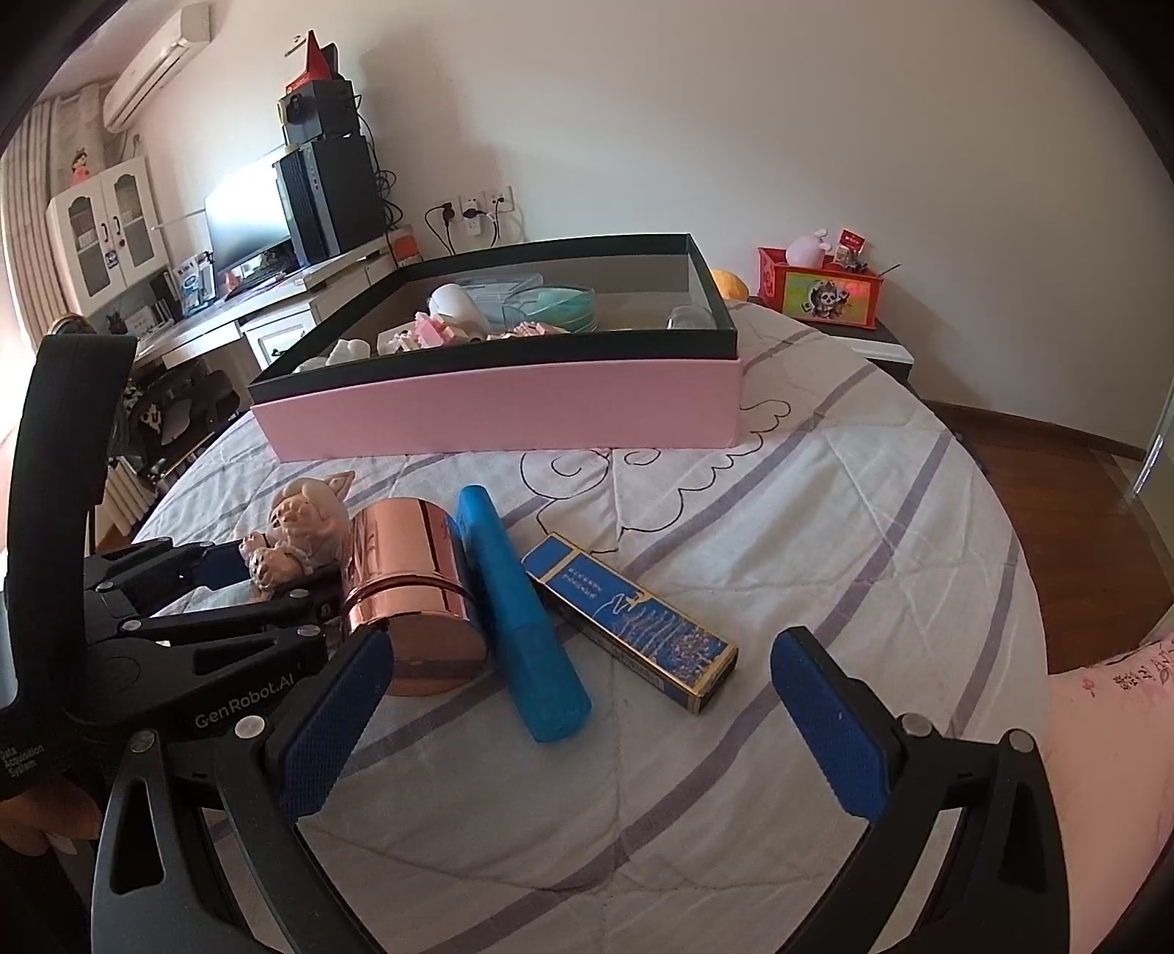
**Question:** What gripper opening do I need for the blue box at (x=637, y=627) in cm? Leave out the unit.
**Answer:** 2.2

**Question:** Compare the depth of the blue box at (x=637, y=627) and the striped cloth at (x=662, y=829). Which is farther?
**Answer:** blue box

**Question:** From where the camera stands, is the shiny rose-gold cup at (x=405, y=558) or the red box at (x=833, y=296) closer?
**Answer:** shiny rose-gold cup

